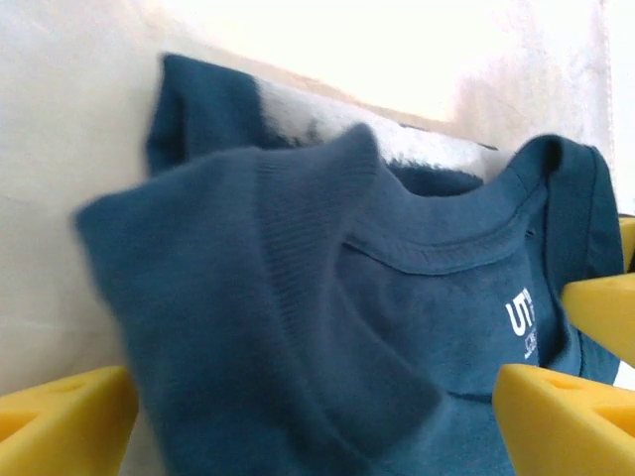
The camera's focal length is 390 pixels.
Can you tell how far the surface at (282, 168) is from the camera in inches?
Answer:
Approximately 3.4 in
Can you tell how far the surface at (597, 82) is from the camera in inches?
Answer:
Approximately 14.6 in
Can you tell how far the surface at (184, 65) is from the camera in inches?
Answer:
Approximately 3.9 in
Can you tell how far the surface at (515, 139) is from the camera in inches?
Answer:
Approximately 9.8 in
Can you tell how far the surface at (439, 302) is from the camera in inches?
Answer:
Approximately 4.7 in
Can you tell how far the surface at (565, 393) is from the camera in inches?
Answer:
Approximately 2.9 in
How far is the surface at (619, 316) from the surface at (515, 139) in inches?
Answer:
Approximately 5.6 in
What's the camera depth reading for the surface at (619, 316) in inches?
Answer:
Approximately 5.7 in
